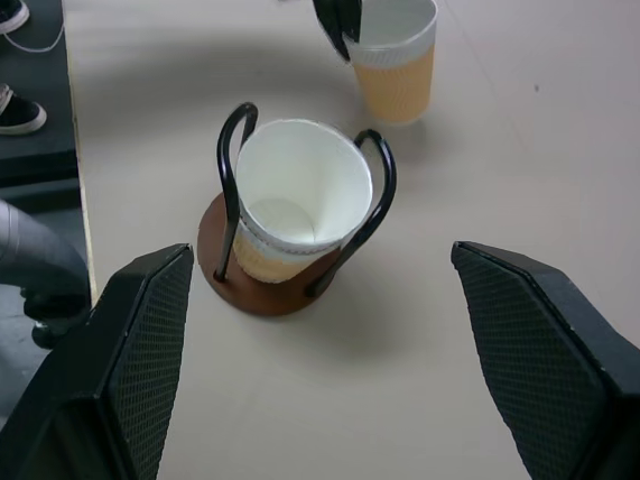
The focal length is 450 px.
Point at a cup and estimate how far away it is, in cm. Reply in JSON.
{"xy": [392, 54], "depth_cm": 31.9}
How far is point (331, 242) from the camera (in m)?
0.227
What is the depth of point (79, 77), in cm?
36.8
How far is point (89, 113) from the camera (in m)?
0.355
